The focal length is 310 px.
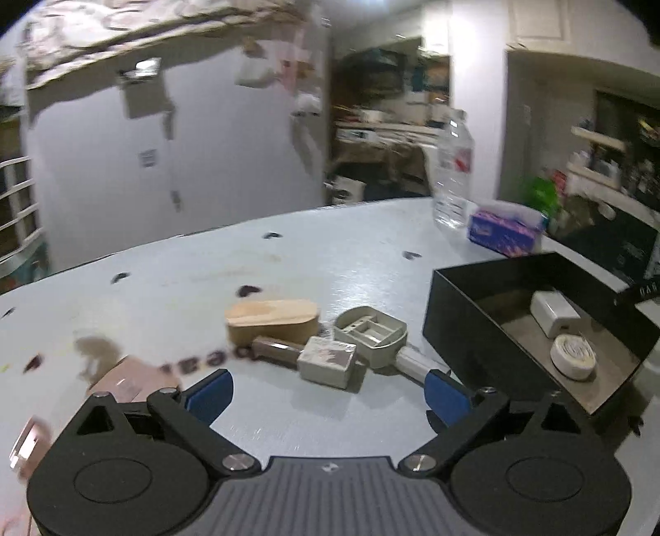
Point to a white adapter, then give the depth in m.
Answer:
[555, 312], 0.259 m

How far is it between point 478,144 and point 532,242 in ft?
5.077

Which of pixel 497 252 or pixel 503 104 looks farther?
pixel 503 104

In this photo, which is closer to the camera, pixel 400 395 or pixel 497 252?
pixel 400 395

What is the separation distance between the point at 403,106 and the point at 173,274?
119.83 inches

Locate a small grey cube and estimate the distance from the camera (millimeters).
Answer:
(327, 361), 229 millimeters

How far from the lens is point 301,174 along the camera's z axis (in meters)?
1.124

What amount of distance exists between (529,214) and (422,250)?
19.1 cm

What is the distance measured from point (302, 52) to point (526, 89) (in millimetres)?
1400

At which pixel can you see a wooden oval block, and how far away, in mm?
(272, 321), 265 mm

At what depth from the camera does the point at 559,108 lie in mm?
1272

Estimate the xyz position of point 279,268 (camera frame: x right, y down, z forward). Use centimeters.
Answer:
(-6.6, -4.2, 39.9)

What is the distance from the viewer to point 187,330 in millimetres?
291

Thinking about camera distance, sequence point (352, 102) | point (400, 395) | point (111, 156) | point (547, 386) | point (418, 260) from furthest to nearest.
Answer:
point (352, 102) > point (111, 156) > point (418, 260) > point (400, 395) > point (547, 386)

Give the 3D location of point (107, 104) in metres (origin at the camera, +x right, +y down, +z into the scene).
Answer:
(-0.734, -0.651, 0.660)

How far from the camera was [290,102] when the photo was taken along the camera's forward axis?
0.947 meters

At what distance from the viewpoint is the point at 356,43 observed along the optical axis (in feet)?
7.306

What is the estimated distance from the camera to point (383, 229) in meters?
0.522

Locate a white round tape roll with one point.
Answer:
(573,356)

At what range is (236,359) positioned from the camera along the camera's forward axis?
0.259 metres

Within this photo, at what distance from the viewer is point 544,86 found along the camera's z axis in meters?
1.269
